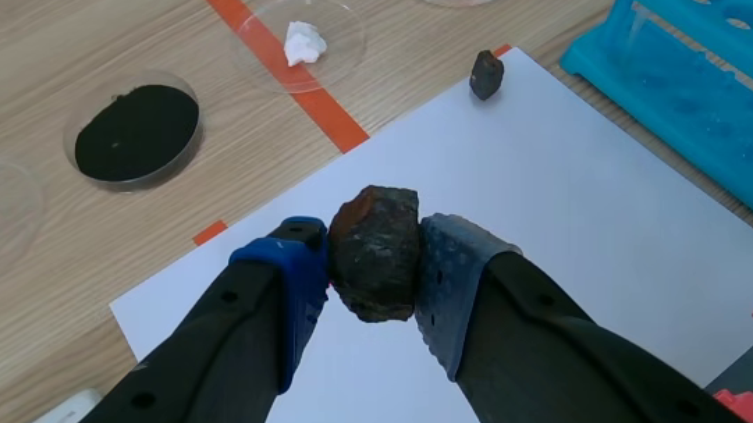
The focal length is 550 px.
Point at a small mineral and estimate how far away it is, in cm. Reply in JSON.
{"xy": [375, 231], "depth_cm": 12.3}
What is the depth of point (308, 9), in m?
0.38
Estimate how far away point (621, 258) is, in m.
0.28
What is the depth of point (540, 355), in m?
0.09
